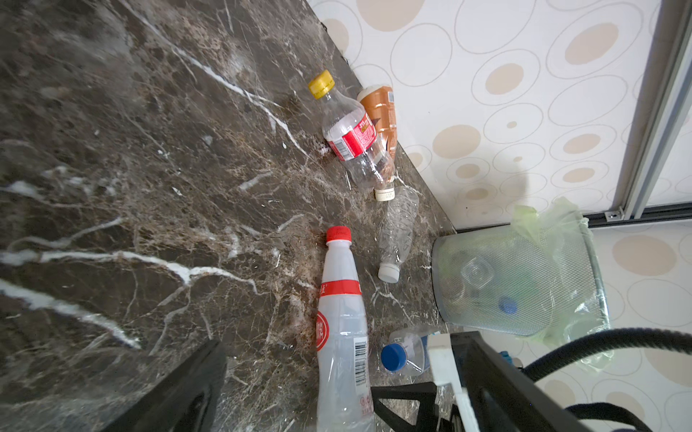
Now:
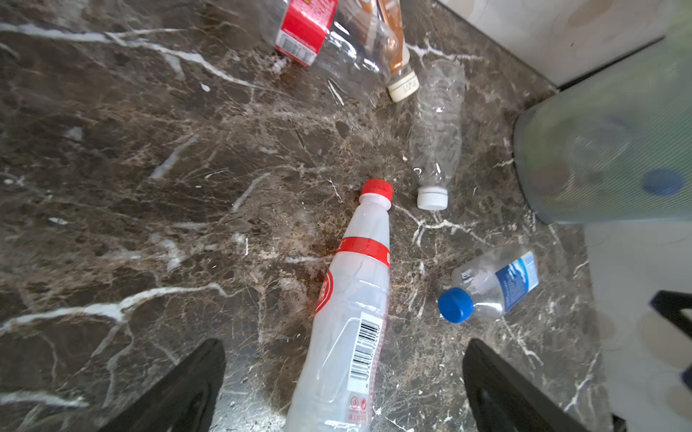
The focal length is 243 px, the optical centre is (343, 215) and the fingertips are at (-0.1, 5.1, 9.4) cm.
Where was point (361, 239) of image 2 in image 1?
[352, 280]
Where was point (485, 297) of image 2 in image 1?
[413, 356]
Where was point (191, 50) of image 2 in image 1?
[283, 121]
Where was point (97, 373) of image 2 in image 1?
[156, 322]
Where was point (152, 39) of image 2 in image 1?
[266, 105]
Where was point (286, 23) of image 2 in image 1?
[346, 135]
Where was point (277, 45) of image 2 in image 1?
[331, 141]
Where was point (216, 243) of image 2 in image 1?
[261, 250]
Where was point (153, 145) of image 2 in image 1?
[246, 167]
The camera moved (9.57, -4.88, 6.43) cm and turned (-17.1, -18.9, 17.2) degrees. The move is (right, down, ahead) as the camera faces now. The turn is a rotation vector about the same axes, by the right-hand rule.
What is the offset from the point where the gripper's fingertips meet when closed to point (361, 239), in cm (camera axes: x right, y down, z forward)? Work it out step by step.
In image 1: (352, 280)
Lens distortion: small
Corrected for the turn = (352, 280) rotated by (17.1, 18.9, -17.2) degrees = (443, 190)
Shift in x = 443 - 361 = 82 px
Pixels from centre = 443 - 343 = 100 px
Depth = (focal length · move right - pixels from centre · move ahead) / shift = (243 · 9.57 - 100 · 6.43) / 82 = (2325.51 - 643) / 82 = 1682.51 / 82 = 20.5 cm
Right of the camera = (x - centre x) · depth / focal length = (361 - 343) · 20.5 / 243 = 1.5 cm
Down from the camera = (y - centre y) · depth / focal length = (239 - 215) · 20.5 / 243 = 2.0 cm
From the fingertips = (right, down, depth) - fingertips = (1.5, 2.0, 20.5) - (-0.1, 5.1, 9.4) = (1.6, -3.1, 11.1) cm
Between the fingers? no
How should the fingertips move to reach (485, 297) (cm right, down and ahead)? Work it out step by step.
In image 1: (413, 356)
Lens distortion: small, but non-square pixels can throw off triangulation
Estimated depth ≈ 25.2 cm
Right of the camera ≈ 14.8 cm
Down from the camera ≈ 8.0 cm
From the fingertips = (right, down, depth) - fingertips = (14.8, 8.0, 25.2) - (-0.1, 5.1, 9.4) = (14.9, 2.9, 15.8) cm
Between the fingers? no
